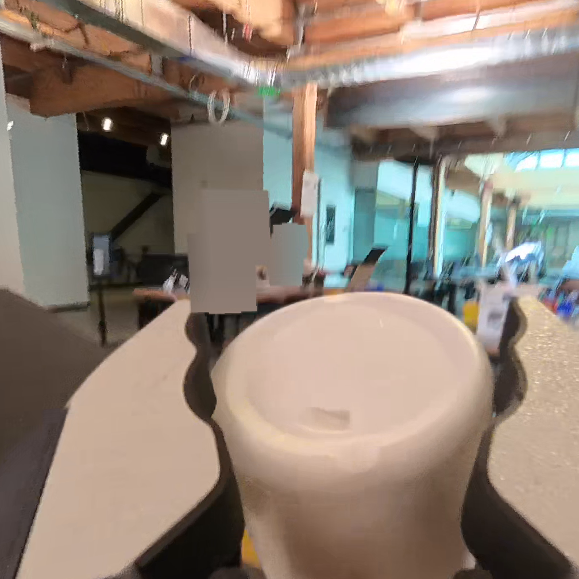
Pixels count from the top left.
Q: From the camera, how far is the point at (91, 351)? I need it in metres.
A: roughly 0.582 metres
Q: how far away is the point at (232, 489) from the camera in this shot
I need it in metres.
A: roughly 0.074 metres
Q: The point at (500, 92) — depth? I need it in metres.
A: roughly 4.087 metres
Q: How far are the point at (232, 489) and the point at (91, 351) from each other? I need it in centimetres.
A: roughly 55.4 centimetres
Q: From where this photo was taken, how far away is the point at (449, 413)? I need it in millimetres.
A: roughly 102 millimetres
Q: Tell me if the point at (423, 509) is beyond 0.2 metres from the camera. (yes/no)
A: no
